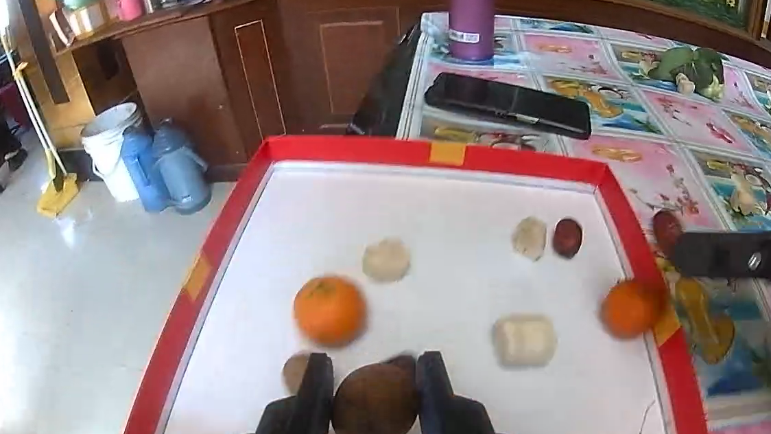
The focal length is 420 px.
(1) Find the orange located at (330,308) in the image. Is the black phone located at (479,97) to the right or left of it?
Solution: right
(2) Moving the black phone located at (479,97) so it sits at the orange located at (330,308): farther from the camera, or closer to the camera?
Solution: closer
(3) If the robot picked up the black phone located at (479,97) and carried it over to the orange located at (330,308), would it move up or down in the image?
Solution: down
